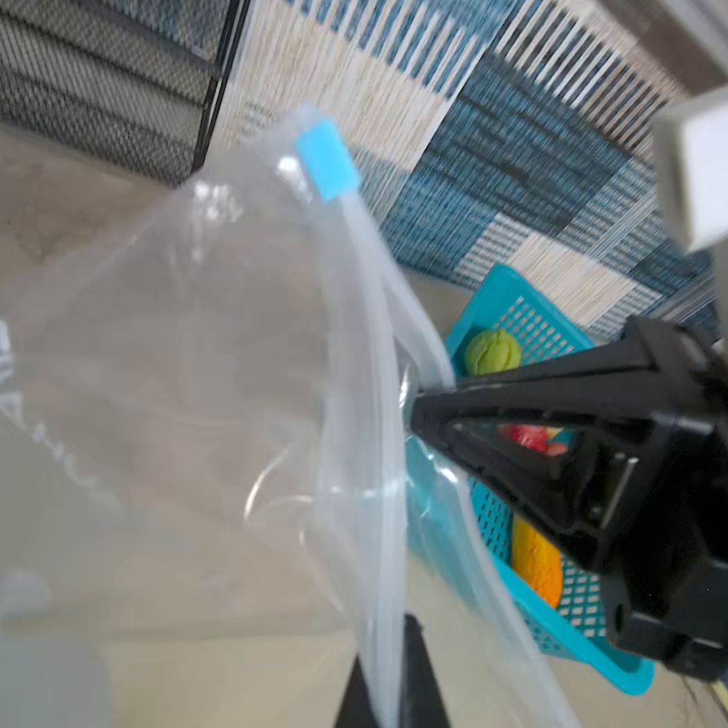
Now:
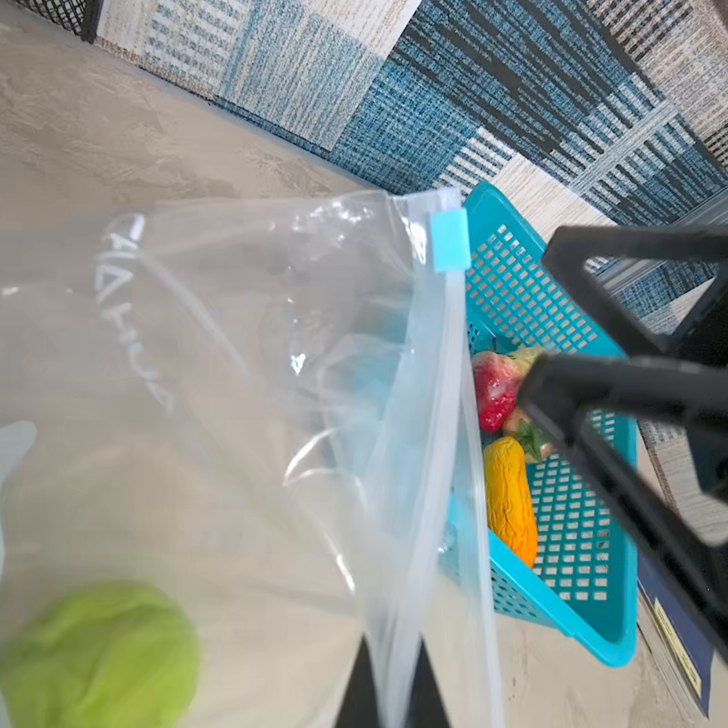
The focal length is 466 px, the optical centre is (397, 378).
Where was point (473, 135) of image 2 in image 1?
[492, 221]
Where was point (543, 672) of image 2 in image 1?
[576, 707]
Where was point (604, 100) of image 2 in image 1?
[607, 182]
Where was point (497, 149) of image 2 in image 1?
[515, 229]
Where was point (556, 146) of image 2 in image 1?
[569, 222]
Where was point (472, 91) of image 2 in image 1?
[488, 186]
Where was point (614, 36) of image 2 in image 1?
[608, 133]
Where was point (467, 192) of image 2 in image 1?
[487, 271]
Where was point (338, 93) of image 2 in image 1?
[374, 199]
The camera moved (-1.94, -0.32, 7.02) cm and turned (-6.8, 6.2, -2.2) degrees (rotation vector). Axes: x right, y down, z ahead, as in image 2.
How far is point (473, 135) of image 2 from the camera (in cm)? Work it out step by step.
Match in image 1: (492, 221)
Lens distortion: small, but non-square pixels can throw off triangulation
Estimated depth ≈ 56.2 cm
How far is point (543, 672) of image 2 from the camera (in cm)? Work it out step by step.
Match in image 1: (576, 707)
Lens distortion: small, but non-square pixels can throw off triangulation
Estimated depth ≈ 39.8 cm
